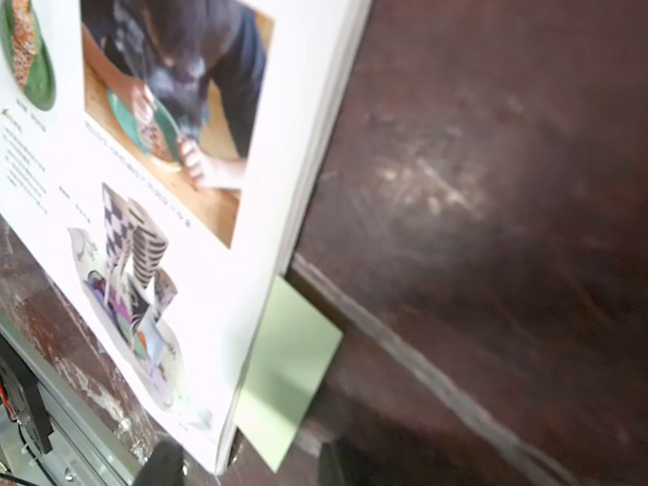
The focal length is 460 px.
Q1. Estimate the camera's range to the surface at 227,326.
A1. 10.6 cm

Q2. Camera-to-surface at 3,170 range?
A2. 17.0 cm

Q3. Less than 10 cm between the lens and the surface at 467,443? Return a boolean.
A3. true

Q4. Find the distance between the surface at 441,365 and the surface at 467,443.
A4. 1.3 cm

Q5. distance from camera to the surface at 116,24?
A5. 8.7 cm

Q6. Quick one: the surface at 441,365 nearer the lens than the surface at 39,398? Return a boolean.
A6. true

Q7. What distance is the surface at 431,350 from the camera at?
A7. 7.5 cm

